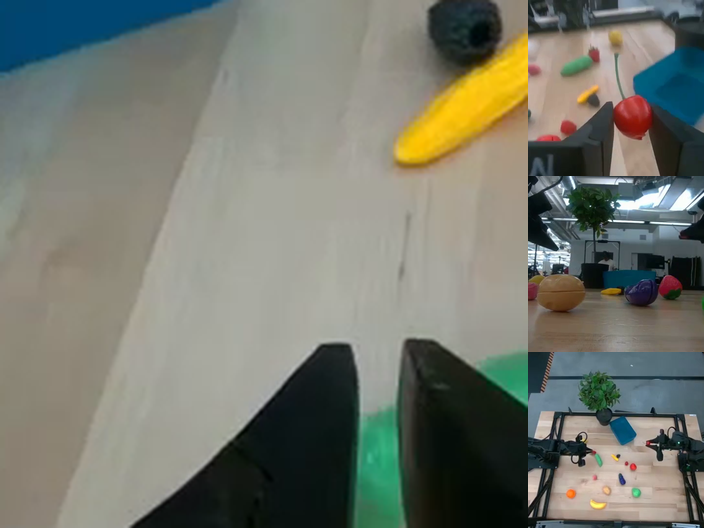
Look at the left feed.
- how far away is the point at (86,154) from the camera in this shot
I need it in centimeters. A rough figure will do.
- about 28 centimeters
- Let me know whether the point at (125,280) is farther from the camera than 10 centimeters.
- yes
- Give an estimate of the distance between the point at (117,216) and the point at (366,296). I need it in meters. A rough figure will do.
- about 0.08 meters
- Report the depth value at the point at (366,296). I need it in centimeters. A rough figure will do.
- about 23 centimeters
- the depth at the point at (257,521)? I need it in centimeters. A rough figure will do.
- about 6 centimeters
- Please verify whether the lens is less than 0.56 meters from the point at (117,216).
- yes
